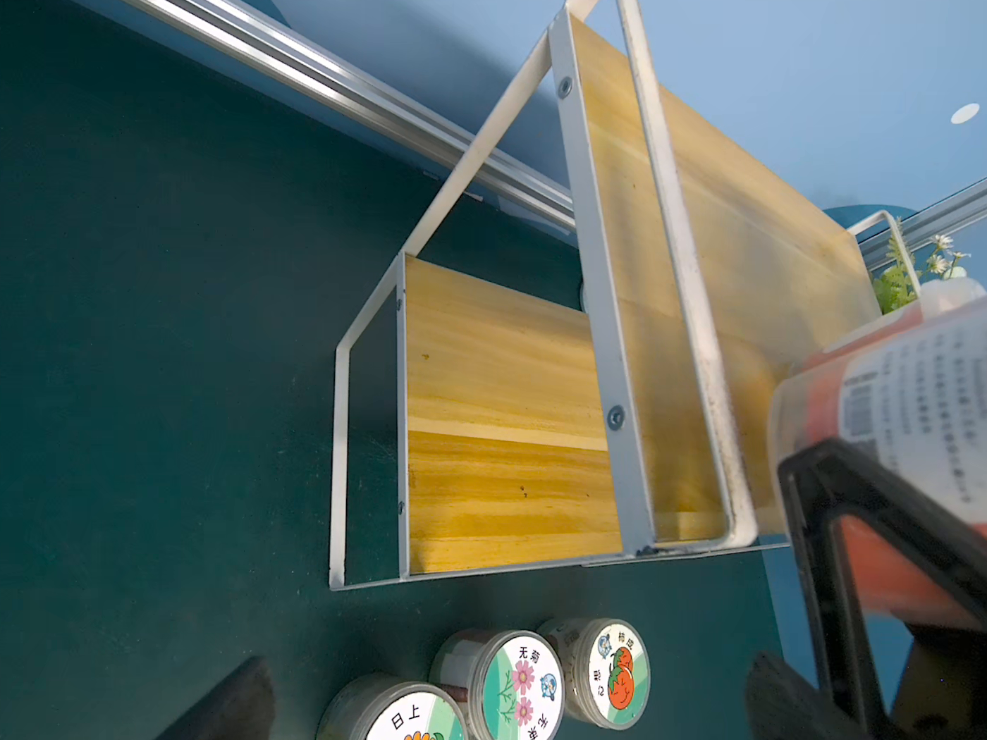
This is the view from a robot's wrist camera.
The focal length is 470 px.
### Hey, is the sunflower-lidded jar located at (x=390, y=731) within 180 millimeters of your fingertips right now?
No.

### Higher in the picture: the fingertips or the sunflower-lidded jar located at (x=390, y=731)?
The fingertips.

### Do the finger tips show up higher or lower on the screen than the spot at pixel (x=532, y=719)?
Higher.

